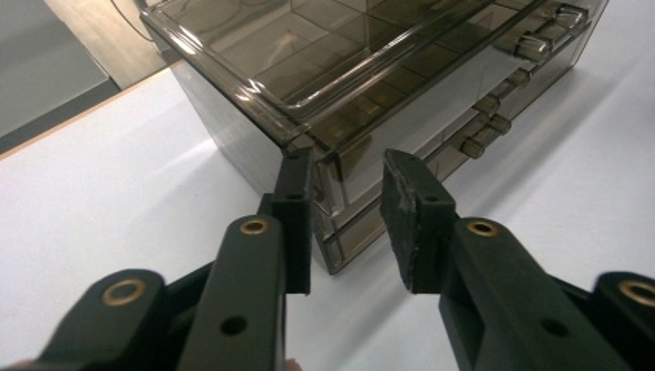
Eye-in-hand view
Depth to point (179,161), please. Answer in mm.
Approximately 245 mm.
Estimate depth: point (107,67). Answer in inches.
61.0 in, roughly.
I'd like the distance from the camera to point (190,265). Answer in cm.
The camera is 19.5 cm from point (190,265).
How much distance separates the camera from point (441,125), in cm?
15.1 cm from the camera.
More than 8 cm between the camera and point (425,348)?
Yep.
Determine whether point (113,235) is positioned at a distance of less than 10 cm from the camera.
Nope.
